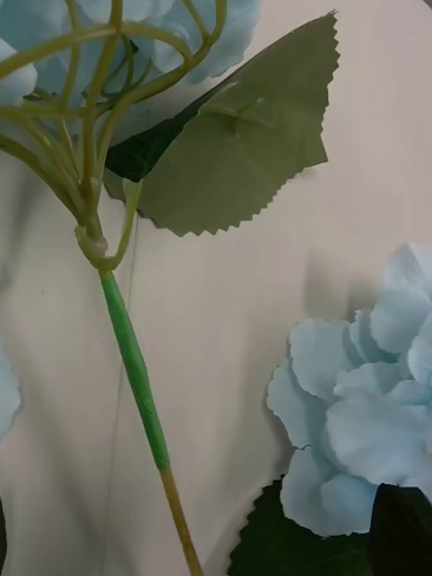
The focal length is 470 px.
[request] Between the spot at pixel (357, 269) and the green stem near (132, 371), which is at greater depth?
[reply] The spot at pixel (357, 269)
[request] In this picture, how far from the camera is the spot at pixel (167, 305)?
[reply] Roughly 14.8 centimeters
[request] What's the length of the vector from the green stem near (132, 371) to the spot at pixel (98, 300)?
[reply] Roughly 3.6 centimeters
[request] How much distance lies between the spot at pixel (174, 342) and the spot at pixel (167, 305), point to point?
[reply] Roughly 1.2 centimeters
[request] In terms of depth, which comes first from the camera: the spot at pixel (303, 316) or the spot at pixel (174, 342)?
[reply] The spot at pixel (174, 342)
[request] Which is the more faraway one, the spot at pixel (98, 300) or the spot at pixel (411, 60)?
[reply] The spot at pixel (411, 60)
